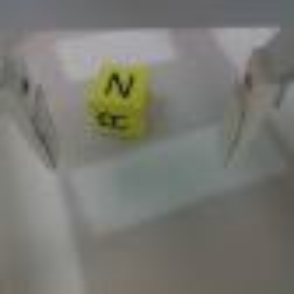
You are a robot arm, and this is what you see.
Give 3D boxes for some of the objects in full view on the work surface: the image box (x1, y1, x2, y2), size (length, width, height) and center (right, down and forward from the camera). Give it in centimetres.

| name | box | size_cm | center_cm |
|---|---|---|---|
| yellow letter cube | [88, 63, 150, 136] | [3.6, 3.6, 3.5] | [-1.6, -3.0, 25.4] |

